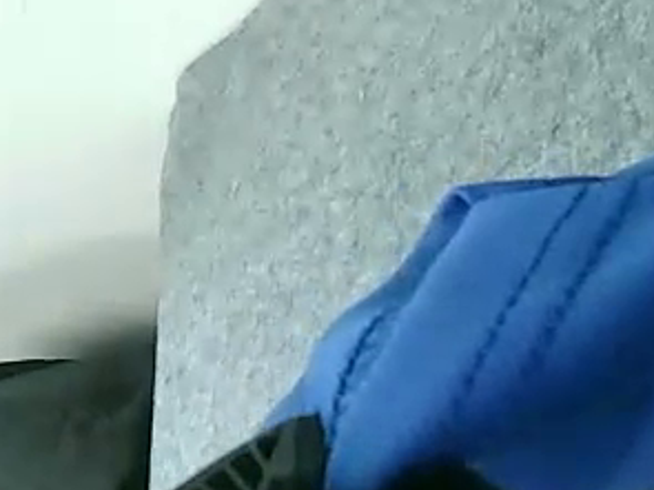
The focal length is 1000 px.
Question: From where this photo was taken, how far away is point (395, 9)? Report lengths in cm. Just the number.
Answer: 45.5

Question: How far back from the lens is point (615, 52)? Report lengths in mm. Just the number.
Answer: 320

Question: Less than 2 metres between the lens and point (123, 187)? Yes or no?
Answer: yes

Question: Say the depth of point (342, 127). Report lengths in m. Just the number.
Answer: 0.467

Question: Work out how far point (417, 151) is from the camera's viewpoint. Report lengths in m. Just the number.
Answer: 0.404

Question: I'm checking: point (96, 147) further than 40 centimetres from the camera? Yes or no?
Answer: yes

